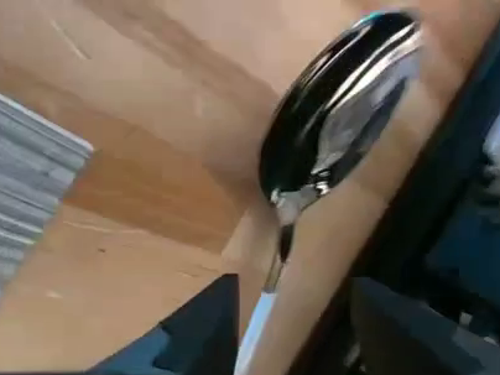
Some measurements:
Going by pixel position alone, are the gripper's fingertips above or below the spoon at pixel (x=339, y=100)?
below
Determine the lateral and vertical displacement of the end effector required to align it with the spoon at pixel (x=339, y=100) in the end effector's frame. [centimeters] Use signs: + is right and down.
[1.1, -4.9]
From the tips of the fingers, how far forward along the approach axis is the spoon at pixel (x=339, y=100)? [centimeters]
2.0
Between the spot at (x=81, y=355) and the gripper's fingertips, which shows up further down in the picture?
the spot at (x=81, y=355)
